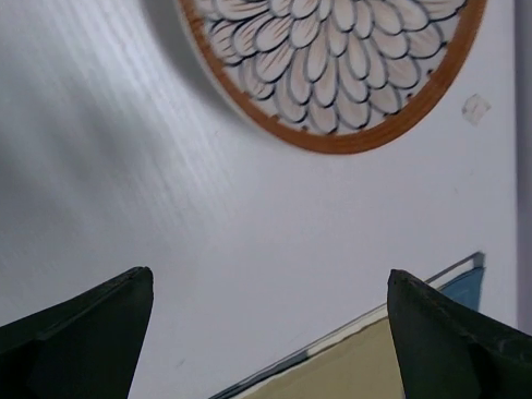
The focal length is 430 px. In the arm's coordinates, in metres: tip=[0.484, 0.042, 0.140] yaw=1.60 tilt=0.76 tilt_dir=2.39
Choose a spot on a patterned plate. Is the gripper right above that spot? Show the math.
Patterned plate: pixel (336, 56)
Where the gripper would land: (157, 194)
Offset right in the image ≈ 0.114 m
Offset up in the image ≈ 0.074 m
Image right, in the arm's axes = (cos(yaw), sin(yaw)) = (cos(1.60), sin(1.60)) = (-0.029, 1.000)
Image up, in the arm's axes = (-sin(yaw), cos(yaw)) = (-1.000, -0.029)
Move = offset right * image right + offset up * image up = 0.114 * (-0.029, 1.000) + 0.074 * (-1.000, -0.029) = (-0.077, 0.112) m
New position = tip + move = (0.484, 0.042) + (-0.077, 0.112) = (0.407, 0.154) m
Distance to move = sqrt((-0.077)^2 + 0.112^2) = 0.136 m
Lined up (within 0.02 m)? 0.136 >= 0.02, so no
